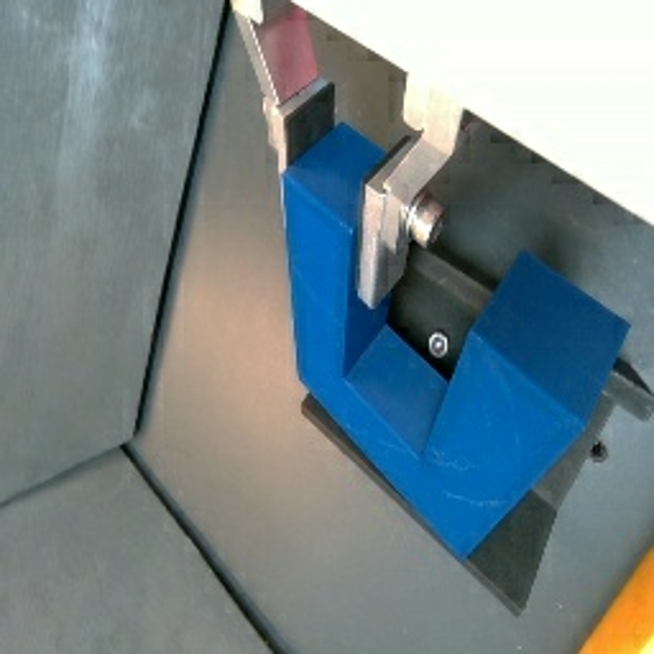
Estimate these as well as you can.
Camera-to-spot at <302, 616> range? (Unit: millimeters) Around 268 mm.
Depth estimate for the spot at <236, 596>, please. (Unit: millimeters) Around 298 mm.
camera to the spot at <31, 394> distance pls
(Unit: millimeters) Around 310 mm.
Estimate how far the spot at <279, 586> lies from the spot at <236, 596> in the physical scene. (Unit: millimeters) Around 45 mm.
which is deeper the spot at <200, 609> or the spot at <606, 632> The spot at <200, 609>.
What's the depth to the spot at <279, 586>? (Unit: millimeters) Around 276 mm.
how far away is the spot at <453, 169> from the camera in this shot
(Unit: millimeters) Around 197 mm.
Please compute the straight-line distance between the spot at <606, 632> and the spot at <453, 169>. (Unit: millimeters) Around 169 mm.
